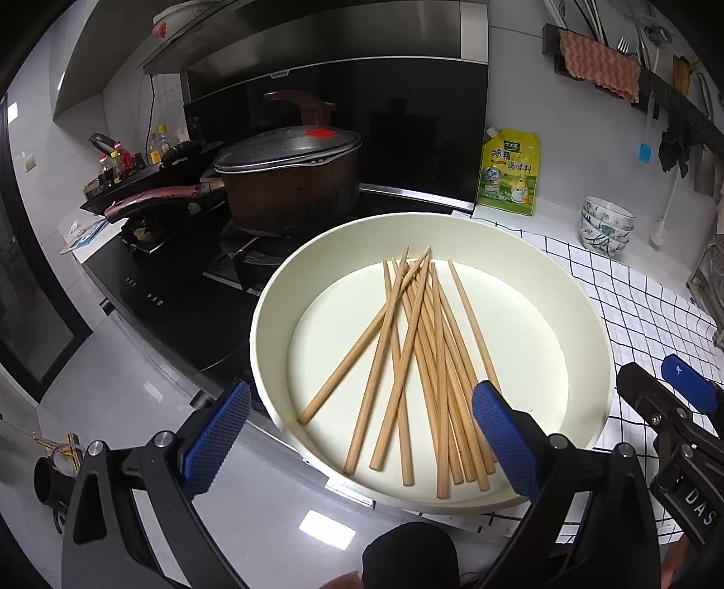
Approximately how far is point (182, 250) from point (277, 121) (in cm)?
37.8

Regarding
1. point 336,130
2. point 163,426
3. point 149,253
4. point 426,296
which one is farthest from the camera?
point 163,426

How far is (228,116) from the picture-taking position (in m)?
0.569

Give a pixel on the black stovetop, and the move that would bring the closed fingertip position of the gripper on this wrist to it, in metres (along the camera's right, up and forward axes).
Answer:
(181, 290), offset (-0.265, 0.054, 0.216)

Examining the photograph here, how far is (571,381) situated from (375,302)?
0.678 ft

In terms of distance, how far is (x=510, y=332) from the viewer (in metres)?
0.241

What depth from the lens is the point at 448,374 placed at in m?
0.209

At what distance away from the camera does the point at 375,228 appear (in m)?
0.293

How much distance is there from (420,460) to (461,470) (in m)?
0.029

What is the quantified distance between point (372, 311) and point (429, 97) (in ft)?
1.359

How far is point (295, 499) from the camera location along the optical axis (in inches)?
29.71

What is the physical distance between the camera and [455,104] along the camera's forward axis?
0.378 metres

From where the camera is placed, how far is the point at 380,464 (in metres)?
0.159

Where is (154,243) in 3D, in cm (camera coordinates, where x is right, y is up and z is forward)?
(-44.3, 12.8, 46.1)

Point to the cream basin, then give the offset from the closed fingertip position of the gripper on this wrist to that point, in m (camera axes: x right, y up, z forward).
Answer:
[272, 313], offset (-0.071, 0.027, 0.081)

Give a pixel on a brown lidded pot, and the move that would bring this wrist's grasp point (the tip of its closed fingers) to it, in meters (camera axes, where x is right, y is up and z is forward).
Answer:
[290,181], offset (-0.074, 0.161, 0.132)

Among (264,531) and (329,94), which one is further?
(264,531)

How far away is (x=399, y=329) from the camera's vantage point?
0.814 feet

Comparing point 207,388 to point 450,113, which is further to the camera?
point 450,113

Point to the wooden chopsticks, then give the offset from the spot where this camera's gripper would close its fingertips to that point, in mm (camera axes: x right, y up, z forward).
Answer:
(421,358), offset (49, -10, 88)

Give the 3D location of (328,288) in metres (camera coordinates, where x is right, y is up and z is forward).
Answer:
(-0.035, 0.016, 0.290)
